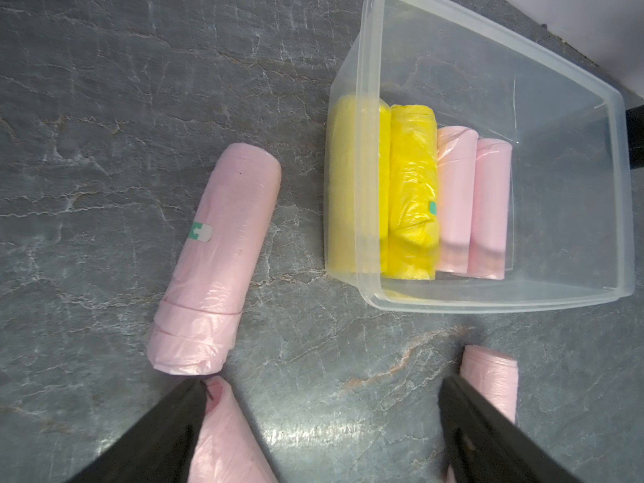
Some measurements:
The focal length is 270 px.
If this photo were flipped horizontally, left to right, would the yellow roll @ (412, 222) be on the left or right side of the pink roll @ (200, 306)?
left
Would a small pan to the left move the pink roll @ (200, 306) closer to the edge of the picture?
no
